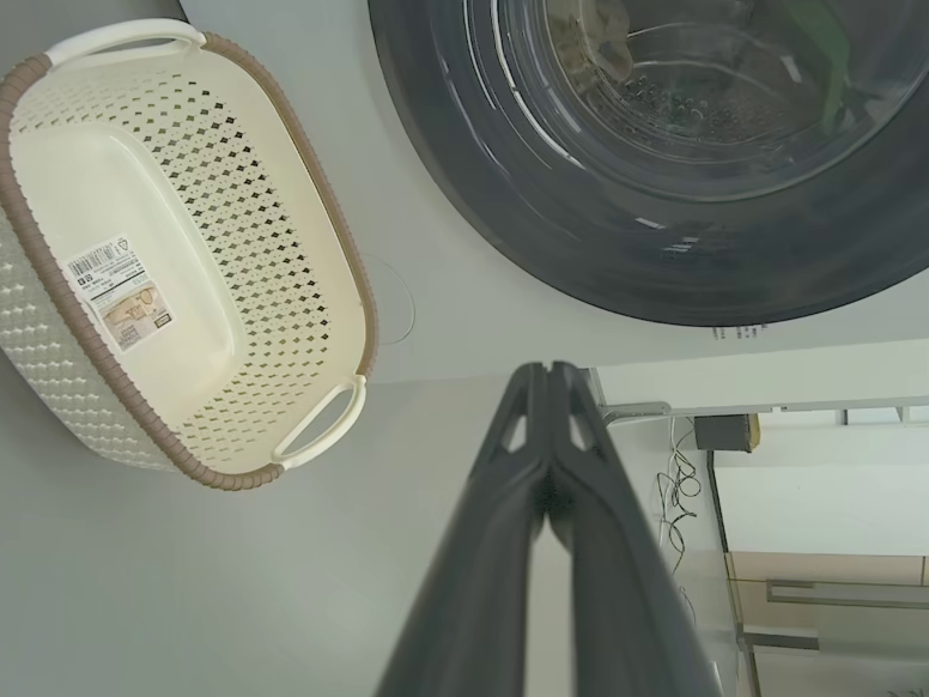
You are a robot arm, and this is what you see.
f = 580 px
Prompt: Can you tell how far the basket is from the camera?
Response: 46.4 cm

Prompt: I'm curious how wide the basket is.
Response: 23.3 cm

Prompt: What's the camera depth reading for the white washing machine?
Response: 42.5 cm

